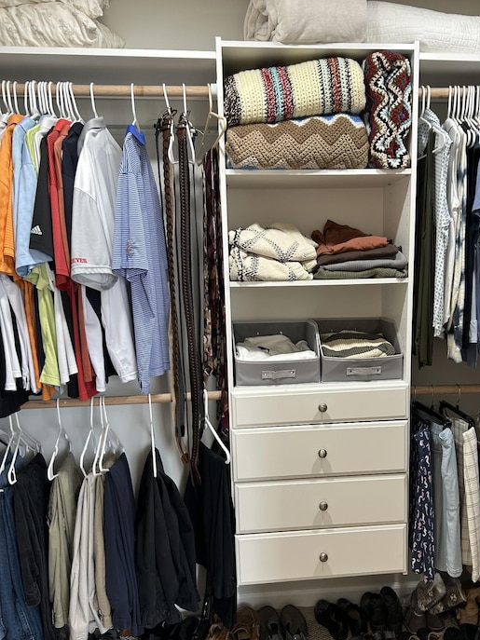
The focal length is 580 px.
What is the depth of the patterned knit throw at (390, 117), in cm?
184.5
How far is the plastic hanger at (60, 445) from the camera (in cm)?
209.4
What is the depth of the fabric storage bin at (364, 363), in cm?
201.0
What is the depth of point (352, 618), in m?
2.334
